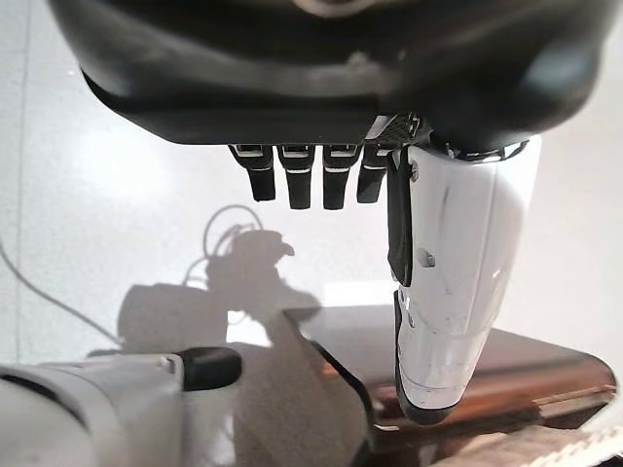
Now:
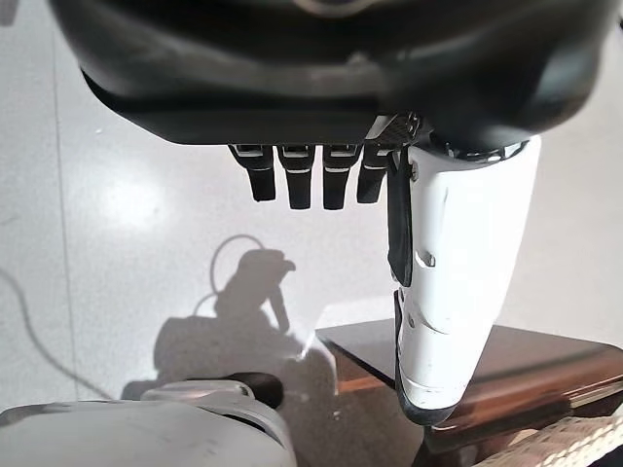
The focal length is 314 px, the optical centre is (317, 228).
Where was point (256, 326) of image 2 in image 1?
[221, 299]
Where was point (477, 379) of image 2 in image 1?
hidden
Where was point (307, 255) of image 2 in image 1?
[284, 230]
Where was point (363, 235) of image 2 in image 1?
[346, 216]
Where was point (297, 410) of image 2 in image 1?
[254, 389]
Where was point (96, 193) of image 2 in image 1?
[60, 138]
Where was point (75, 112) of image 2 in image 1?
[45, 48]
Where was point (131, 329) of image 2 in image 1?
[84, 288]
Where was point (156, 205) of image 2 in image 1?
[124, 159]
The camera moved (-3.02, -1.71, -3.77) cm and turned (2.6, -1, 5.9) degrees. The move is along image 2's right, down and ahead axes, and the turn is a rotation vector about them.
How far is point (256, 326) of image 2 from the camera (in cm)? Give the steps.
Match in image 1: (221, 299)
Lens distortion: small
Corrected for the turn = (221, 299) rotated by (-2.6, 1, -5.9) degrees = (234, 323)
Shift in x = 234 - 256 = -22 px
Pixels from centre = 234 - 317 = -83 px
Depth = (focal length × move right - pixels from centre × move ahead) / shift = (314 × (-3.02) - (-83) × (-3.77)) / (-22) = (-948.28 - 312.91) / (-22) = -1261.19 / (-22) = 57.3 cm
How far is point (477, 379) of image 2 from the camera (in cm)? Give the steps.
Match in image 1: hidden, so can't triangulate
Depth ≈ 30.9 cm
